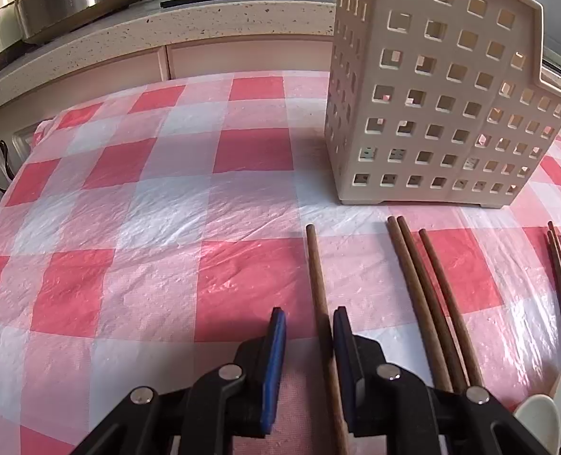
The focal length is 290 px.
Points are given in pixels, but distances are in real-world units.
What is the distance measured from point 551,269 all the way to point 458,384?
0.130 meters

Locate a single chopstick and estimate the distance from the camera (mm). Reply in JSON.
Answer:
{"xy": [323, 308], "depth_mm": 134}

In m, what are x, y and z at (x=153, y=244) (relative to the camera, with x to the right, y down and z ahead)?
(-0.075, 0.009, 0.161)

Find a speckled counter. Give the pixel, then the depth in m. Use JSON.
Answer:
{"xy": [216, 28], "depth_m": 0.258}

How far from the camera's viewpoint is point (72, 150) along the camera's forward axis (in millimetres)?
235

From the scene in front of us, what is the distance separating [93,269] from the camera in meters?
0.149

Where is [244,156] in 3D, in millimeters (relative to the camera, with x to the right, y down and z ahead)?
(-27, -52, 210)

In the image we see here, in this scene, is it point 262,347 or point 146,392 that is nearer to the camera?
point 146,392

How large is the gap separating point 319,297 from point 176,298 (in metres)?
0.072

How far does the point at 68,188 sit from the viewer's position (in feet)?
0.648

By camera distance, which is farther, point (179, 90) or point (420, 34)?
point (179, 90)

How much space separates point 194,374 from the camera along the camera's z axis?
11.5 centimetres

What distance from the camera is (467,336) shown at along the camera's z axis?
117mm

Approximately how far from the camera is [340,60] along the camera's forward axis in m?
0.149

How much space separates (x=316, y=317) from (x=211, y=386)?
73 mm

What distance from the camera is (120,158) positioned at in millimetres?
216

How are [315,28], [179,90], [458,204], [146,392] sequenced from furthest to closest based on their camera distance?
[179,90] → [315,28] → [458,204] → [146,392]

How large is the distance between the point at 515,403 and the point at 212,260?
0.592ft

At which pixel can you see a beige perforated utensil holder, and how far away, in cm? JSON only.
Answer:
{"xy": [435, 94], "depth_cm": 11.6}

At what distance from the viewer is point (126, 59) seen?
281 mm
